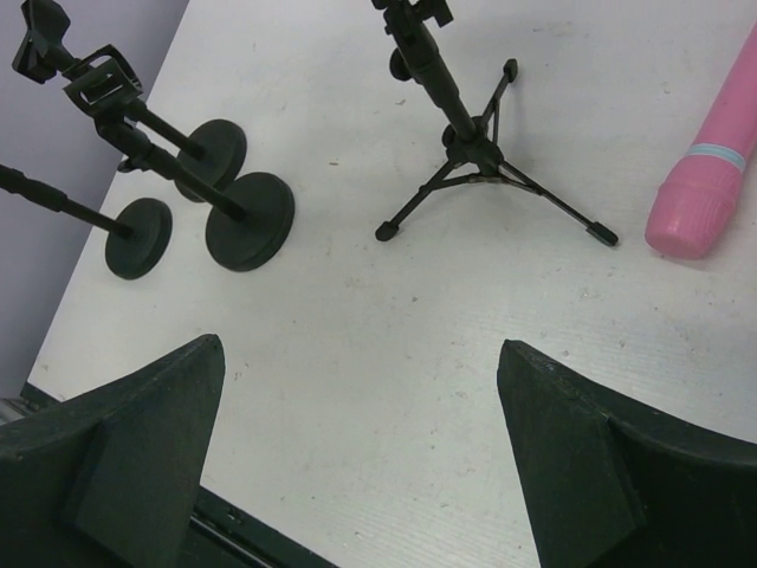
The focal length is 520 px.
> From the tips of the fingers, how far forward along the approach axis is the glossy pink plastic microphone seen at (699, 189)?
6.7 in
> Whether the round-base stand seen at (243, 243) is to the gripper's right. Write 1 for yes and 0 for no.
0
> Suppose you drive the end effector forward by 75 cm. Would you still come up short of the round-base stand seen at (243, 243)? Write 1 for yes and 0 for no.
0
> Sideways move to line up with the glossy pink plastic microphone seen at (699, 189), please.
8.4 in to the right
